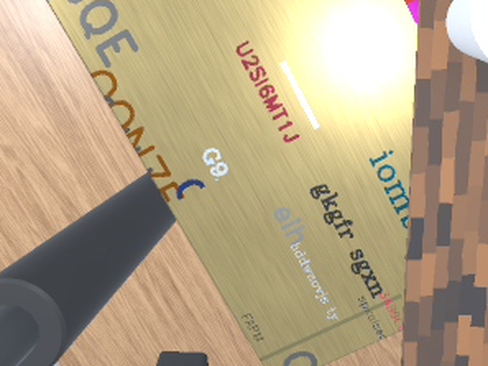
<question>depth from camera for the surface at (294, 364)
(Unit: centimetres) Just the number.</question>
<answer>46.1</answer>
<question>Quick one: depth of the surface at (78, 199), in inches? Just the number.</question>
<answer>55.3</answer>
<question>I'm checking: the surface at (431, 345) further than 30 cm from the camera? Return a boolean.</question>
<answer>True</answer>
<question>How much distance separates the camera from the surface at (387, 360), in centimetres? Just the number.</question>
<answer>140.1</answer>
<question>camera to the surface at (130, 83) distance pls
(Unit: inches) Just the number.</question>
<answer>16.7</answer>
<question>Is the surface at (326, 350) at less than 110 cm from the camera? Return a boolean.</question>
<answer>True</answer>
